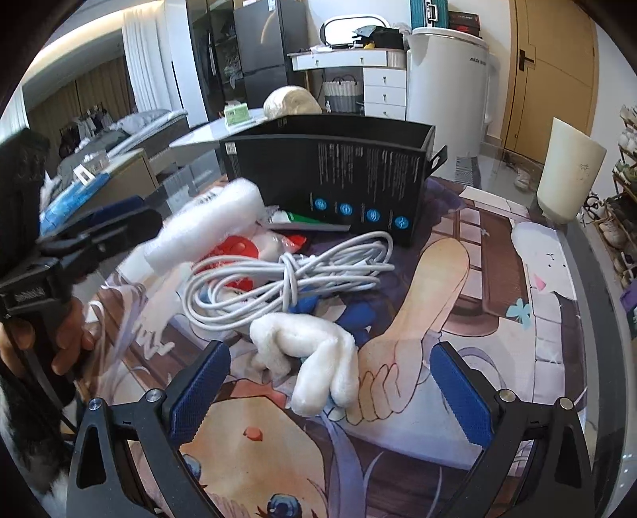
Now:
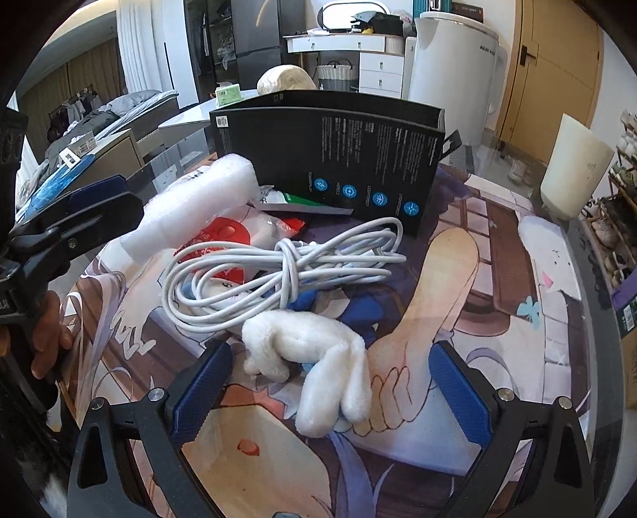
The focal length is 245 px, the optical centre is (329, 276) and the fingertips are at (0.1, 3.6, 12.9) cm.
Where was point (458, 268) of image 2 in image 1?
[448, 275]
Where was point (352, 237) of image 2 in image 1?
[345, 249]
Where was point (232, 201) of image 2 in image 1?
[242, 221]
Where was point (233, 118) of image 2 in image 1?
[241, 145]
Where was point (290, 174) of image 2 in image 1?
[293, 195]
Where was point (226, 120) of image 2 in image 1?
[234, 147]
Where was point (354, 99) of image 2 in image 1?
[348, 123]
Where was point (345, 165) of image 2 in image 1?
[340, 186]
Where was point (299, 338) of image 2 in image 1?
[296, 335]
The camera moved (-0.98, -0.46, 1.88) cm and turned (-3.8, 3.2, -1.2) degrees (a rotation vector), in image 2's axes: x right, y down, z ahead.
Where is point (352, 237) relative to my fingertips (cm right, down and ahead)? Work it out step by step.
In image 1: (345, 249)
Lens distortion: small
Without the rotation = (345, 249) rotated by (3.8, -3.2, 1.2) degrees = (332, 233)
Disparity in x = 332 − 352 = -20 px
Pixels from centre = 332 − 329 = 3 px
Depth = (focal length × move right − pixels from centre × move ahead) / disparity = (245 × (-0.98) − 3 × 1.88) / (-20) = (-240.1 − 5.64) / (-20) = -245.74 / (-20) = 12.3 cm
Right of the camera = (x − centre x) × depth / focal length = (352 − 329) × 12.3 / 245 = 1.2 cm
Down from the camera = (y − centre y) × depth / focal length = (237 − 276) × 12.3 / 245 = -2.0 cm
Offset = (right, down, depth) − fingertips = (1.2, -2.0, 12.3) − (0.1, 3.6, 12.9) = (1.1, -5.6, -0.6) cm
Is that point where the fingertips would close? no
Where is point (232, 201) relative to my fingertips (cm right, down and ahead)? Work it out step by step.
In image 1: (242, 221)
Lens distortion: small
Without the rotation = (242, 221) rotated by (3.8, -3.2, 1.2) degrees = (226, 200)
Disparity in x = 226 − 232 = -6 px, too small to triangulate
Depth by eye ≈ 12.9 cm
Right of the camera ≈ -5.6 cm
Down from the camera ≈ -4.4 cm
Offset = (right, down, depth) − fingertips = (-5.6, -4.4, 12.9) − (0.1, 3.6, 12.9) = (-5.7, -8.0, 0.0) cm
Is that point where the fingertips would close? no
